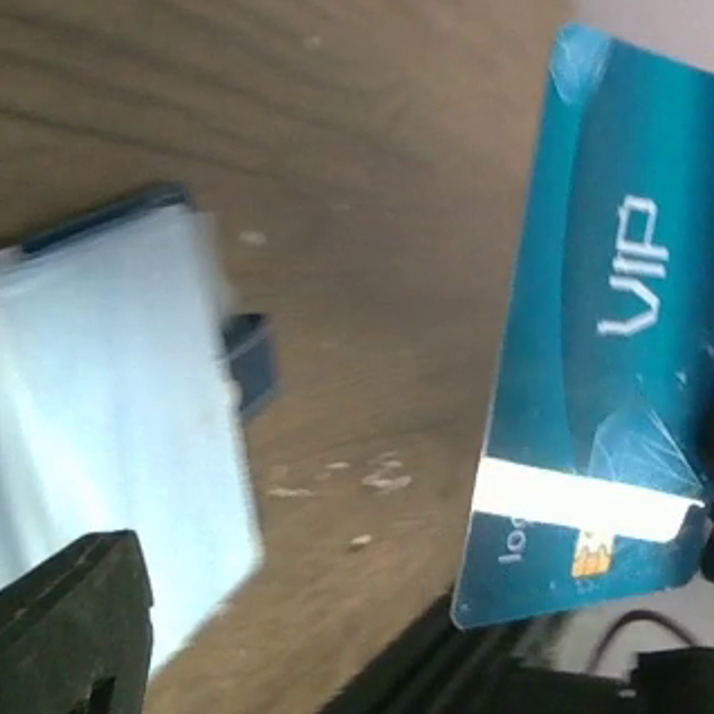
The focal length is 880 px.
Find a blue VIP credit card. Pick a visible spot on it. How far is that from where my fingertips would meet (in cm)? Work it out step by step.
Where the fingertips would meet: pixel (450, 579), depth: about 9.5 cm
Blue VIP credit card: pixel (647, 205), depth: about 12.8 cm
Forward = object depth - fingertip depth = 12.8 - 9.5 = 3.3 cm
Right of the fingertips: about 2.9 cm
Down from the fingertips: about -4.3 cm
Distance = sqrt(forward^2 + right^2 + down^2) = sqrt(3.3^2 + 2.9^2 + (-4.3)^2) = 6.1 cm
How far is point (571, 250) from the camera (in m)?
0.122
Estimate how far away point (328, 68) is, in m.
0.311
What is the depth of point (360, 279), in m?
0.332
